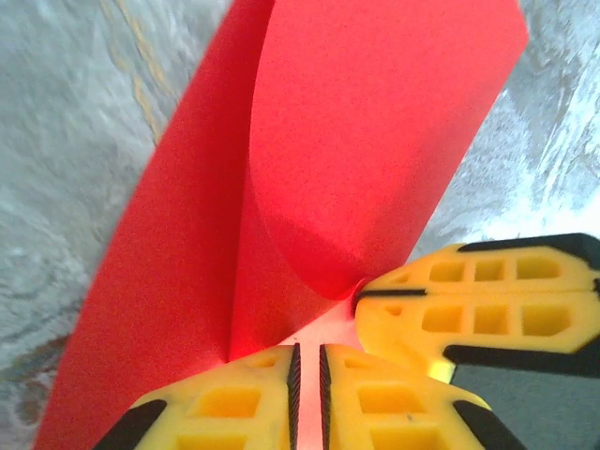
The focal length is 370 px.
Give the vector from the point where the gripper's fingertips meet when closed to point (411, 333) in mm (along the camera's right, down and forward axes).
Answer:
(27, -7, 3)

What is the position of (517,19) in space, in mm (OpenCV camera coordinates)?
(71, -69, 122)

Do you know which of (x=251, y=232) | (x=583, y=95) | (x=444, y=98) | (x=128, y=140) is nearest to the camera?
(x=128, y=140)

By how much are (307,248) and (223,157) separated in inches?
1.41

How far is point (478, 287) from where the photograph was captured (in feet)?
0.333

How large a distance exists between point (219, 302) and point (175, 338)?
1.3 cm

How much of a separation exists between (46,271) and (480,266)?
0.109 metres

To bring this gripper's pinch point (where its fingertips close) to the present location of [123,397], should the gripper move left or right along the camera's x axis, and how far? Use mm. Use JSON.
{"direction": "left", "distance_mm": 41}

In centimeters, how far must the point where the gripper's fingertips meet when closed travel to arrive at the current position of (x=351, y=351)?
1.5

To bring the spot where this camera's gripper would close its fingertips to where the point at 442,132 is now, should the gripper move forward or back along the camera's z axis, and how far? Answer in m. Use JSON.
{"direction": "forward", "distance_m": 0.026}

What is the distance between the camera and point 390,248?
0.124 m

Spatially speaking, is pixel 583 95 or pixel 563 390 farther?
pixel 583 95

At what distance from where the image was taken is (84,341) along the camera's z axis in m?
0.071

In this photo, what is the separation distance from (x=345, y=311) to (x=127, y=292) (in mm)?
68

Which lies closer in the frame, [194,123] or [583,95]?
[194,123]

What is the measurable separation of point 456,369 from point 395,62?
0.254 feet

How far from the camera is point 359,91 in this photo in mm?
92

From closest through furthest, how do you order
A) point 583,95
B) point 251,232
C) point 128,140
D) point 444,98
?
point 128,140 → point 251,232 → point 444,98 → point 583,95

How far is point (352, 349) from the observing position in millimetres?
85

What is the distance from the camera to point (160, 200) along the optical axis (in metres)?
0.070

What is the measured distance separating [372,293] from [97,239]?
0.079 m

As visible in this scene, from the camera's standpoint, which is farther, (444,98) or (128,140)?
(444,98)

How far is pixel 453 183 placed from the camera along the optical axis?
13.5 cm

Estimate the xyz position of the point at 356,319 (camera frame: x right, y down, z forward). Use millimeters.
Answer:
(17, 30, 119)

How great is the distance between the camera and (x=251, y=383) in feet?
0.230

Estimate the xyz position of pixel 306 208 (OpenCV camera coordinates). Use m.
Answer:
(0.000, -0.004, 0.094)

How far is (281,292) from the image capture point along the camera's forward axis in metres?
0.097
